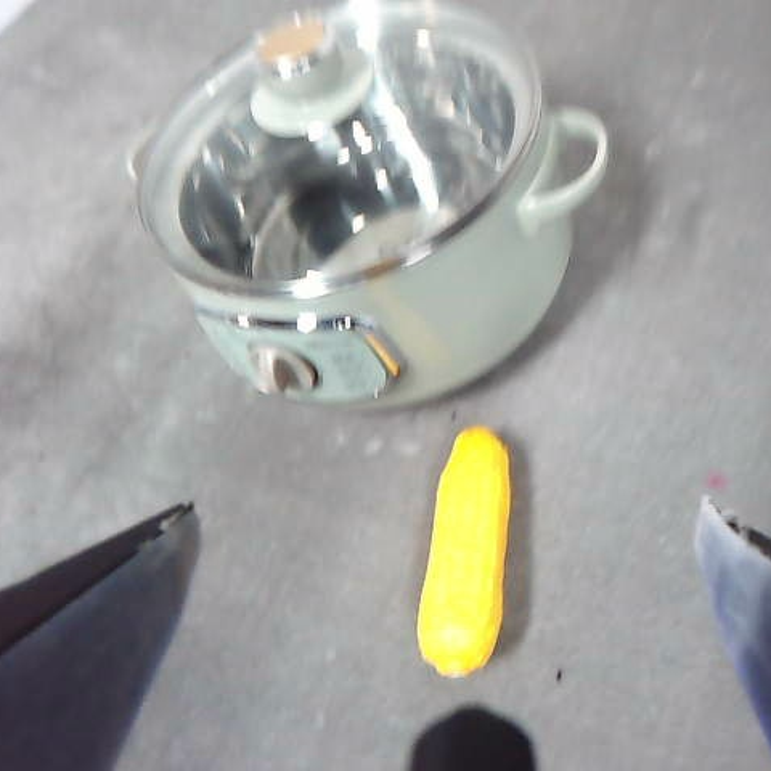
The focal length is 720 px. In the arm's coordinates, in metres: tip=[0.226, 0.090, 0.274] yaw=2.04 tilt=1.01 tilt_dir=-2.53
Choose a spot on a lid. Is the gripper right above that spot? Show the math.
Lid: at (288, 124)
Spot straight below the gripper: (575, 755)
Error right in the picture: about -0.116 m
Error up in the picture: about 0.280 m
Picture right, in the arm's axes = (cos(yaw), sin(yaw)) = (cos(2.04), sin(2.04)) = (-0.452, 0.892)
Picture up, in the arm's axes = (-sin(yaw), cos(yaw)) = (-0.892, -0.452)
Move = error right * picture right + error up * picture up = -0.116 * (-0.452, 0.892) + 0.280 * (-0.892, -0.452) = (-0.197, -0.230) m
Target = tip + move = (0.226, 0.090) + (-0.197, -0.230) = (0.029, -0.140) m
Distance to move = sqrt((-0.197)^2 + (-0.230)^2) = 0.303 m
Lined up (within 0.02 m)? 0.303 >= 0.02, so no
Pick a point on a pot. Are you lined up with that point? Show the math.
Pot: at (352, 199)
Spot straight below the gripper: (575, 755)
Error right in the picture: about -0.124 m
Error up in the picture: about 0.346 m
Picture right, in the arm's axes = (cos(yaw), sin(yaw)) = (cos(2.04), sin(2.04)) = (-0.452, 0.892)
Picture up, in the arm's axes = (-sin(yaw), cos(yaw)) = (-0.892, -0.452)
Move = error right * picture right + error up * picture up = -0.124 * (-0.452, 0.892) + 0.346 * (-0.892, -0.452) = (-0.253, -0.267) m
Target = tip + move = (0.226, 0.090) + (-0.253, -0.267) = (-0.027, -0.177) m
Distance to move = sqrt((-0.253)^2 + (-0.267)^2) = 0.368 m
Lined up (within 0.02 m)? 0.368 >= 0.02, so no
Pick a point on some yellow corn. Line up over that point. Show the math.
Yellow corn: at (460, 603)
Spot straight below the gripper: (575, 755)
Error right in the picture: about -0.048 m
Error up in the picture: about 0.062 m
Picture right, in the arm's axes = (cos(yaw), sin(yaw)) = (cos(2.04), sin(2.04)) = (-0.452, 0.892)
Picture up, in the arm's axes = (-sin(yaw), cos(yaw)) = (-0.892, -0.452)
Move = error right * picture right + error up * picture up = -0.048 * (-0.452, 0.892) + 0.062 * (-0.892, -0.452) = (-0.034, -0.071) m
Target = tip + move = (0.226, 0.090) + (-0.034, -0.071) = (0.192, 0.019) m
Distance to move = sqrt((-0.034)^2 + (-0.071)^2) = 0.079 m
Lined up before the move (within 0.02 m)? 0.079 >= 0.02, so no
